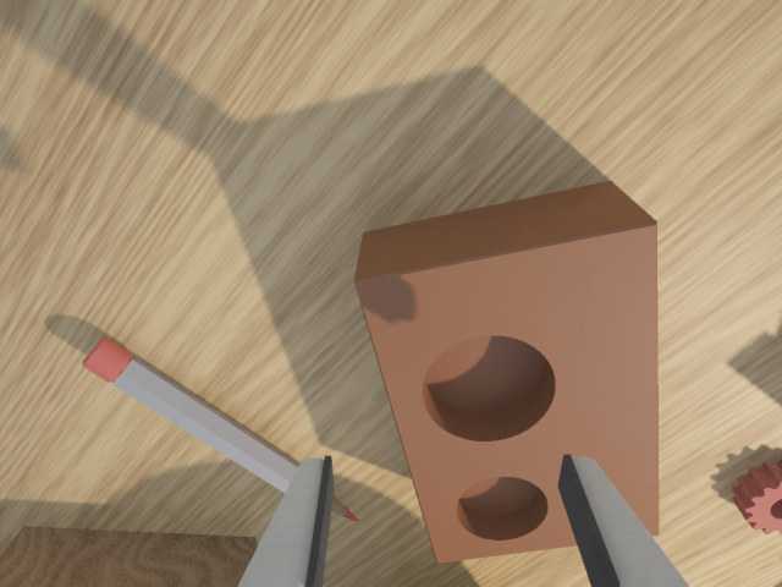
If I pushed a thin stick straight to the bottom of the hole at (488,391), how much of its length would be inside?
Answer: 12 mm
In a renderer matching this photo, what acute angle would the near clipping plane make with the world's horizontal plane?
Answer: 28 deg
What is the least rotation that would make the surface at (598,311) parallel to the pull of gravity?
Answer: 90 deg
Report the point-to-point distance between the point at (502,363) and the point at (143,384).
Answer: 105 mm
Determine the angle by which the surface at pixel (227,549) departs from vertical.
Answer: 0 deg
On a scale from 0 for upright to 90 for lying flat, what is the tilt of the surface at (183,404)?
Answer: 30 deg
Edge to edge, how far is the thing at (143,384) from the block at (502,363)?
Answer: 28 mm
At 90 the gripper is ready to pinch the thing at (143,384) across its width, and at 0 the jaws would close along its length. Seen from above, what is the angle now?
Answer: 43 deg
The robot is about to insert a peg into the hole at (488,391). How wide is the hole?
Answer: 32 mm
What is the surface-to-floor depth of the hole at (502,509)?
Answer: 9 mm
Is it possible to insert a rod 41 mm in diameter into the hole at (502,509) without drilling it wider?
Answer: no
